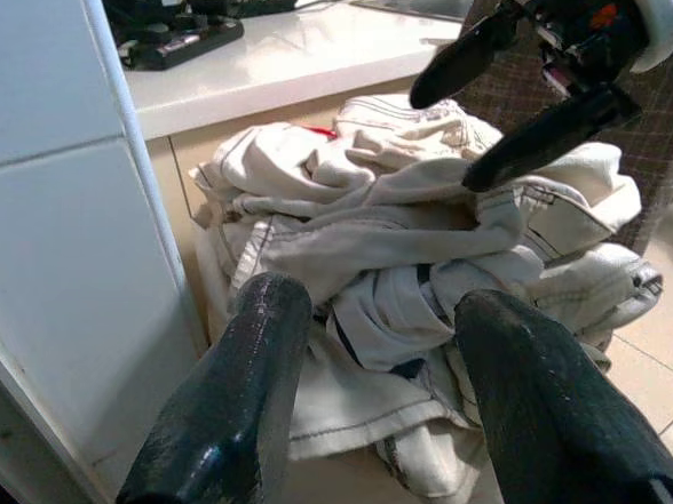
The spot at pixel 46,166: how much farther than the spot at pixel 308,314, in centimetres? Format: JSON
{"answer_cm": 17.6}
The spot at pixel 140,152: how much farther than the spot at pixel 12,88, in centimetres? Format: JSON
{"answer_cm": 6.3}
Give an estimate of the distance between the spot at pixel 308,314 and the spot at pixel 393,452. Give it in centimetres. Format: JSON
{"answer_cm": 22.0}
Between the spot at pixel 46,166 and the spot at pixel 12,88, how far is it, in centimetres? Format: JSON
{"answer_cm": 4.6}
Please tell me the depth of the spot at pixel 7,301 as seen from the camera. Give it in centimetres. Format: JSON
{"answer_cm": 30.2}
Report the depth value at the spot at pixel 427,85. Give it in centimetres. Format: JSON
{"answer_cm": 30.5}
